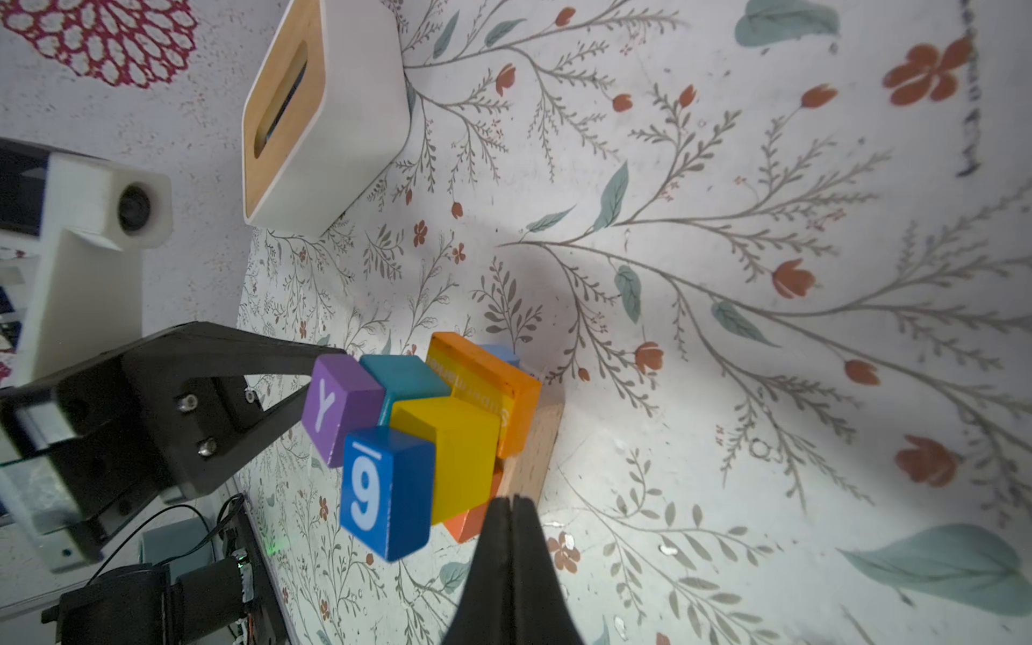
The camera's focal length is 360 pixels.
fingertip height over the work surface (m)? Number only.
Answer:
0.073
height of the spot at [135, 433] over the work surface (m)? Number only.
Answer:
0.131
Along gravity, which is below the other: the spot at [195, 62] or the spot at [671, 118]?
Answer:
spot at [671, 118]
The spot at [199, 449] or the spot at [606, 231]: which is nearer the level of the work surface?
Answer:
spot at [606, 231]
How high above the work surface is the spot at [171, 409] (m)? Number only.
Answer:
0.122
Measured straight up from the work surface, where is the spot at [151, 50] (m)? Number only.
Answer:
0.113
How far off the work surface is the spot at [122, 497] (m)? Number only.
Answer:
0.133
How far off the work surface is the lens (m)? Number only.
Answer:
0.148
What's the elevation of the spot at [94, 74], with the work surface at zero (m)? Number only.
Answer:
0.155
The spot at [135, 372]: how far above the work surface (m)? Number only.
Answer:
0.133
